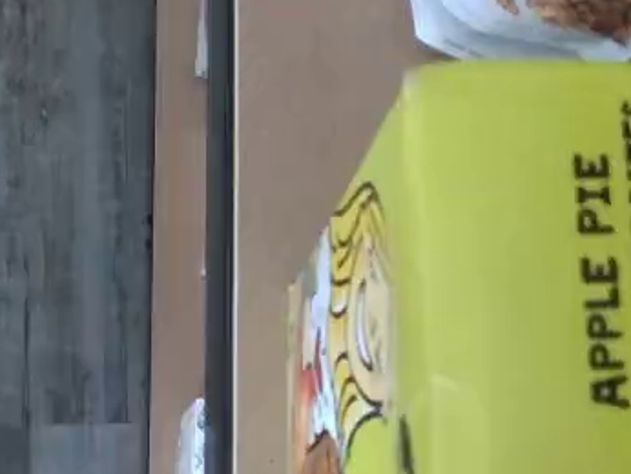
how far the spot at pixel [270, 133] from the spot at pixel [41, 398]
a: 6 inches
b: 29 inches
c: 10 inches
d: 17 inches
b
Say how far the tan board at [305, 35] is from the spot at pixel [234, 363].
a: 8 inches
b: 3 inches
b
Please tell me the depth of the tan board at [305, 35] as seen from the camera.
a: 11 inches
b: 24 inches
a
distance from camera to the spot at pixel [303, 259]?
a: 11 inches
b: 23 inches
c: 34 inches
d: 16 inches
a
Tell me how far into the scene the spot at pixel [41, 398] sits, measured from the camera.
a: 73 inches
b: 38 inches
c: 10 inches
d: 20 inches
b
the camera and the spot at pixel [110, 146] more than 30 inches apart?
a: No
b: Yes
b
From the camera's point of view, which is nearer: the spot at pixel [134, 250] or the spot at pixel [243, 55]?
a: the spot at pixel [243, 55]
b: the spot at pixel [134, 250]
a
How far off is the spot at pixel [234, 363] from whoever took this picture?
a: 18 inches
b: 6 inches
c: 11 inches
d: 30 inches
c
